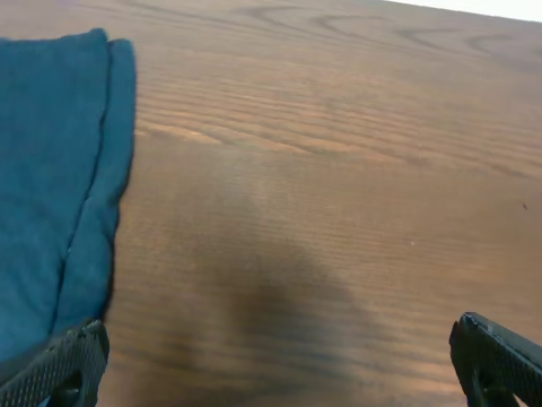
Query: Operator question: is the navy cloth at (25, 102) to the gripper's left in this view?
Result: yes
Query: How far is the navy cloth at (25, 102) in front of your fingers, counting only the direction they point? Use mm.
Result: 233 mm
